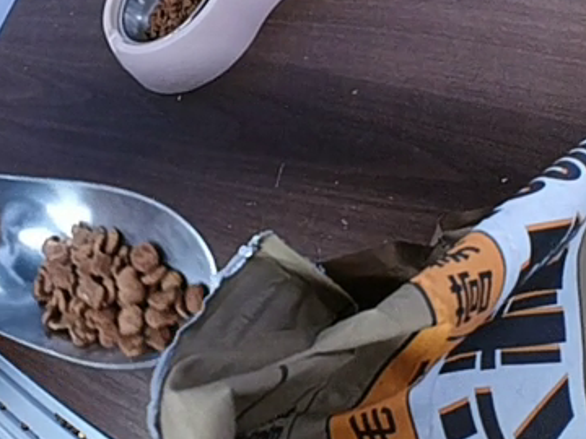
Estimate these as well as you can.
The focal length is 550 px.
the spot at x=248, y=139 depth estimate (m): 0.430
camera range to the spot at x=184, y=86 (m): 0.465
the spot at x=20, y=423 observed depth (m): 0.443
